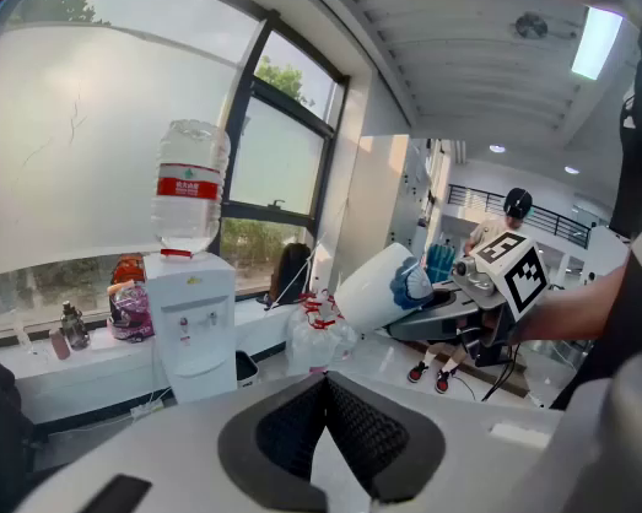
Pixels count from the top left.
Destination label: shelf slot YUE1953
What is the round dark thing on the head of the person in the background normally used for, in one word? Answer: Protection
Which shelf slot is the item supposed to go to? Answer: Slot YUE1953
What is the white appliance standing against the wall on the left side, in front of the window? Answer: A water dispenser
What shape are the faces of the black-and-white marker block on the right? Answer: The faces of the marker block are square.
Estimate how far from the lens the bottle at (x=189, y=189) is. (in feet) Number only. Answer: 1.7
